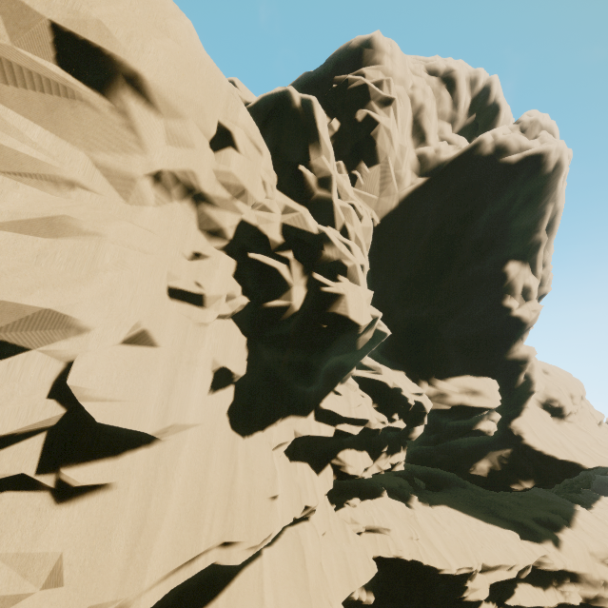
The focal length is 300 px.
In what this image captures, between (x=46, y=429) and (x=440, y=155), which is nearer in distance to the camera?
(x=46, y=429)

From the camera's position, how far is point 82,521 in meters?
5.58

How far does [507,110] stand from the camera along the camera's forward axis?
28.6 metres

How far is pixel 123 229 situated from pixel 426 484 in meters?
42.3

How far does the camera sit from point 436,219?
77.3ft

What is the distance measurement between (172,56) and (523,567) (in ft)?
101

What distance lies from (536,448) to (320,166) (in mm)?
29257

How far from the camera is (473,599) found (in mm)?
17617

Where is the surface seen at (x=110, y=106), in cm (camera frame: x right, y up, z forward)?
(-368, 377, 581)

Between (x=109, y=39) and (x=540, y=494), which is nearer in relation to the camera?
(x=109, y=39)

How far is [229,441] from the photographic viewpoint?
361 inches

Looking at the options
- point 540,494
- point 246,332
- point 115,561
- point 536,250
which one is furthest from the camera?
point 540,494

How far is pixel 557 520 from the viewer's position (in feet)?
83.5

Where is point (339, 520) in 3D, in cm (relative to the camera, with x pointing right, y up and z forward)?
(167, -1028, 1441)

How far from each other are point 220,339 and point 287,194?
750 centimetres

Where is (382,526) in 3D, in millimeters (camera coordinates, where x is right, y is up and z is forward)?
(4232, -11939, 16304)

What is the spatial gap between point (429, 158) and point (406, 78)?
5858mm

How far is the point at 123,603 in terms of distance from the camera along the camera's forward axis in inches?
214

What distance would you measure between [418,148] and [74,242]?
23810 millimetres

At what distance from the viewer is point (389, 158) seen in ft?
65.7

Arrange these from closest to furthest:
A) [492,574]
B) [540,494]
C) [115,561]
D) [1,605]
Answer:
[1,605]
[115,561]
[492,574]
[540,494]

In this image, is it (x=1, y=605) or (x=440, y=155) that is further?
(x=440, y=155)

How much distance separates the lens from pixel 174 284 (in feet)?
26.0
